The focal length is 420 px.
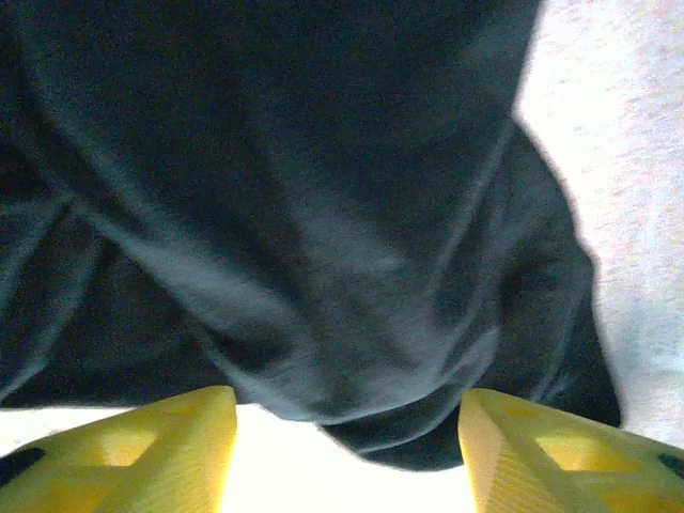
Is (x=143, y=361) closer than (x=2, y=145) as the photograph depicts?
No

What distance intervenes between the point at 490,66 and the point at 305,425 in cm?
18.8

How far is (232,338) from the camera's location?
0.160 m

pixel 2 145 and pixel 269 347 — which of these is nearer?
pixel 2 145

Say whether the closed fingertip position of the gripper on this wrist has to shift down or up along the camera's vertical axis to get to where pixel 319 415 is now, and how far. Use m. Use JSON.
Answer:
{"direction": "down", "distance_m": 0.031}

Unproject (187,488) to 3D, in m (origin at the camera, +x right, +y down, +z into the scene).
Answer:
(-0.026, 0.039, 0.070)

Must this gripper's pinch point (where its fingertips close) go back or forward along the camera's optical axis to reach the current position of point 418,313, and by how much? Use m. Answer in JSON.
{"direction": "forward", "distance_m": 0.056}

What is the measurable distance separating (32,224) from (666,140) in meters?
0.376

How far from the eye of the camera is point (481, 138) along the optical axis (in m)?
0.143

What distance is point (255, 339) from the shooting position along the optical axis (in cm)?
15.8

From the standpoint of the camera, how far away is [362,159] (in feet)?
0.445

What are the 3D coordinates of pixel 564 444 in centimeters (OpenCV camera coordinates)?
(3.8, 3.2, 7.0)

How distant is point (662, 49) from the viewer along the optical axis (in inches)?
10.49

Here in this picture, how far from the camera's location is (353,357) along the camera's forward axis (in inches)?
6.15

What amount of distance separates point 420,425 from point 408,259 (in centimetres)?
11.4

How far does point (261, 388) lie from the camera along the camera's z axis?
6.44 inches

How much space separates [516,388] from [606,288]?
13.5cm

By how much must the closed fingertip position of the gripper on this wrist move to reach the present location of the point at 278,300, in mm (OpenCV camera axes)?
(-24, -18, 56)

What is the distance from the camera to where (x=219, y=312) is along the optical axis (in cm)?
15.4

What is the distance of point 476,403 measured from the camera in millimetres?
84

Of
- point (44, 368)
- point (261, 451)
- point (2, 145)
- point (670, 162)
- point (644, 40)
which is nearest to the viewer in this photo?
point (2, 145)

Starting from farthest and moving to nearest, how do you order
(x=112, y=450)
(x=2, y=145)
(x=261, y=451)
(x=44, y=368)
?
(x=261, y=451) > (x=44, y=368) > (x=2, y=145) > (x=112, y=450)

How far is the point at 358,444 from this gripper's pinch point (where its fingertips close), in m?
0.134

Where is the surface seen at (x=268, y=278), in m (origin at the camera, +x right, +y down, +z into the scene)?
(-0.026, 0.008, 0.147)

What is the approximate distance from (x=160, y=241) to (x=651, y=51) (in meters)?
0.313

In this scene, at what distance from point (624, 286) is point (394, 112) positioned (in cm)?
28.5

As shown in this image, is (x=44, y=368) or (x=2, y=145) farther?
(x=44, y=368)
